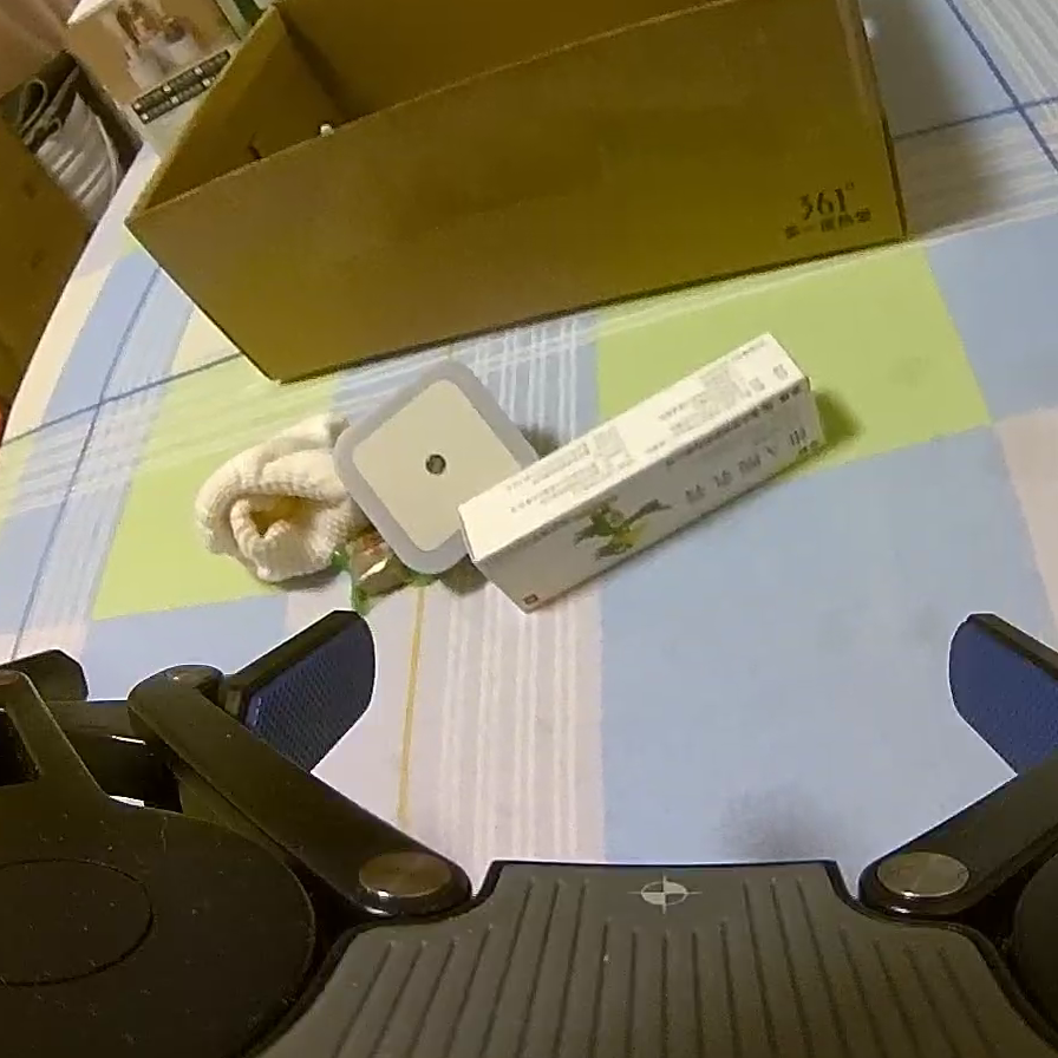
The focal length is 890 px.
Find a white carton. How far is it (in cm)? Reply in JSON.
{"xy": [733, 425], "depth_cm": 28.9}
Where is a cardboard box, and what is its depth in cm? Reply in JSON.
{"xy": [608, 84], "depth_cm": 30.1}
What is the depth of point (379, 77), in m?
0.521
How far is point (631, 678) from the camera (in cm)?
28.3
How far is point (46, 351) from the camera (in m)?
0.583
